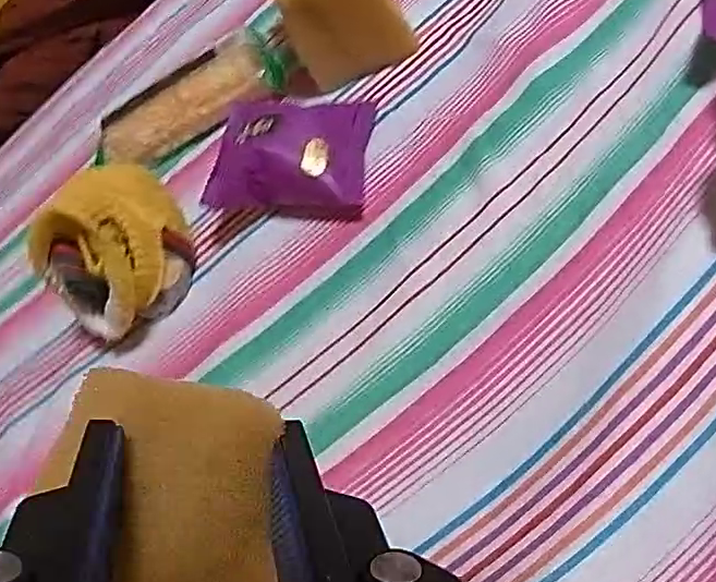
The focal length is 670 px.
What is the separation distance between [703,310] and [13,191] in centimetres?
38.6

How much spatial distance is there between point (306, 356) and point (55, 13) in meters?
0.438

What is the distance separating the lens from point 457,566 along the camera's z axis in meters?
0.172

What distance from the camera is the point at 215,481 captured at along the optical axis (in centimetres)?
12.2

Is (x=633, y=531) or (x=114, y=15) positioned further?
(x=114, y=15)

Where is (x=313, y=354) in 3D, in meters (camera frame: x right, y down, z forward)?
(-0.015, 0.022, 0.229)

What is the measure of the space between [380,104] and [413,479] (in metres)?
0.159

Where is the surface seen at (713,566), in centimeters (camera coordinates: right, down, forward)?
(9.3, 6.7, 14.2)

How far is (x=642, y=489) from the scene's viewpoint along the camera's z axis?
161mm

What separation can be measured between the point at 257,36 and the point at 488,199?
17.6 centimetres

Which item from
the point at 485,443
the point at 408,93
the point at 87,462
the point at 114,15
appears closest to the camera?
the point at 87,462

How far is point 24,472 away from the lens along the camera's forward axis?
253 millimetres

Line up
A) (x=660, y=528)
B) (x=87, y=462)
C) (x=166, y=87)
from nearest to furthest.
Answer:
(x=87, y=462)
(x=660, y=528)
(x=166, y=87)

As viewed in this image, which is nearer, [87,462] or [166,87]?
[87,462]

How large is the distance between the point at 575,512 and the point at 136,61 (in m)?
0.364

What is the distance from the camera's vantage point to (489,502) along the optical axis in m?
0.178

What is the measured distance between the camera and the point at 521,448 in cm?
18.2

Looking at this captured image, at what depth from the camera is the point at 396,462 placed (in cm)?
19.7

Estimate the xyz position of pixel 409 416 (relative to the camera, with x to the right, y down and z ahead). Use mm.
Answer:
(16, 38, 203)

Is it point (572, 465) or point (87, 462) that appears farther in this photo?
point (572, 465)

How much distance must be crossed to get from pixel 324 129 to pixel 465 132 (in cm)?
5.6

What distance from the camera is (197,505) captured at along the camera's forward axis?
0.118 metres

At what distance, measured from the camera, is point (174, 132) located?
31.4 cm
